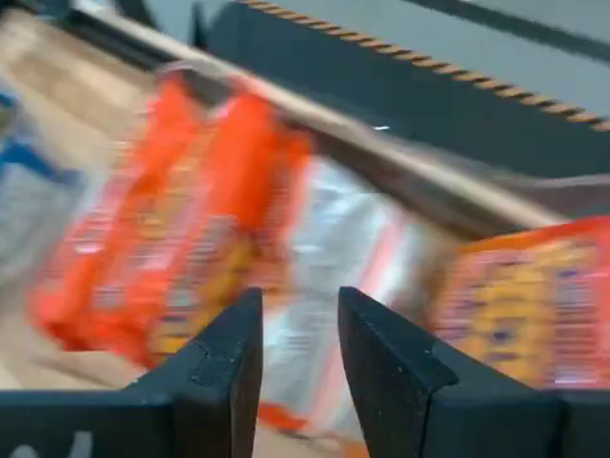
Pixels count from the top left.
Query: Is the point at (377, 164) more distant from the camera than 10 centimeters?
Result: yes
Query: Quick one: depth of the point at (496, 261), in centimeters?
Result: 18.7 centimeters
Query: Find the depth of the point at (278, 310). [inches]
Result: 7.6 inches
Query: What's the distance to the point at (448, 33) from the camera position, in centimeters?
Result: 135.6 centimeters
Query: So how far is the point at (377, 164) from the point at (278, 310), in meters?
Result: 0.137 meters
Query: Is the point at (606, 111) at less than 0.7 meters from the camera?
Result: no
